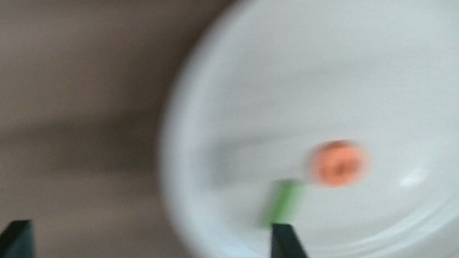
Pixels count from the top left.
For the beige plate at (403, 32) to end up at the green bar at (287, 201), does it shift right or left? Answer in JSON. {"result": "left"}
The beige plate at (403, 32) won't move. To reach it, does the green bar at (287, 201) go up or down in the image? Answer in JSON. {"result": "up"}
